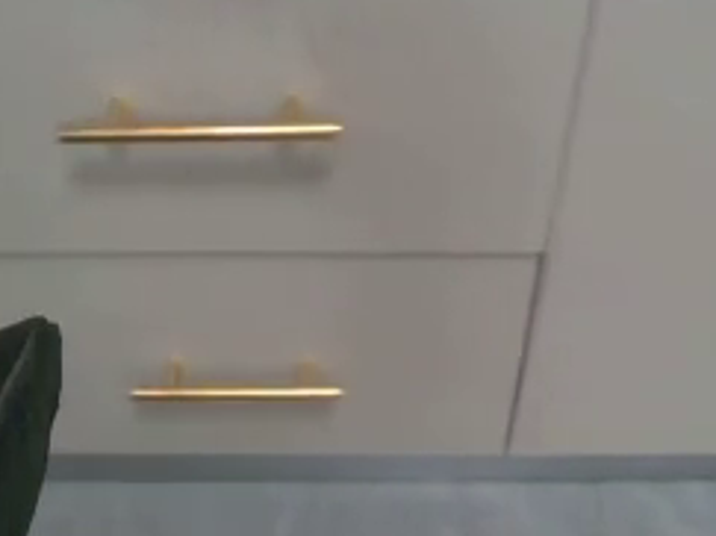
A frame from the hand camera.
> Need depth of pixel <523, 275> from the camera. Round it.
66 cm
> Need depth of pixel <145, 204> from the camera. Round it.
60 cm
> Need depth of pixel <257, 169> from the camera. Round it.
59 cm
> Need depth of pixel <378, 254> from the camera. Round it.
64 cm
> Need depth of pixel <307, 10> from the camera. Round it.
51 cm
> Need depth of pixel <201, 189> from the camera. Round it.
60 cm
